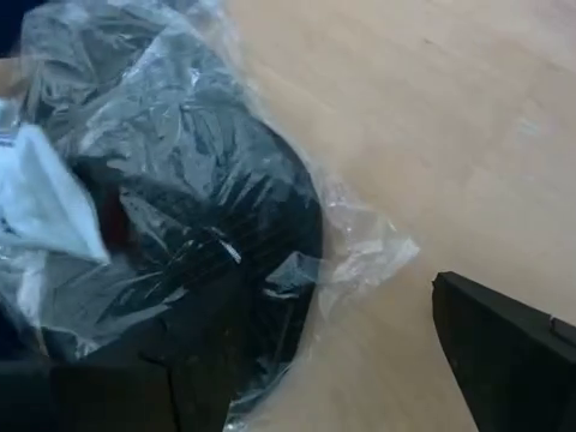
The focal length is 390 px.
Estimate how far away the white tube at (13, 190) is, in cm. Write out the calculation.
True size ~ 3.6 cm
Edge pixels: (4, 244), (25, 125)
Apparent size = sqrt((25 - 4)**2 + (244 - 125)**2) = 121 px
Depth = focal length * true size / apparent size = 390 * 3.6 / 121 = 11.6 cm
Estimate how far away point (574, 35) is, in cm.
10.9
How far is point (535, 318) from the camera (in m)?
0.074
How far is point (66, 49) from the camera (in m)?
0.129
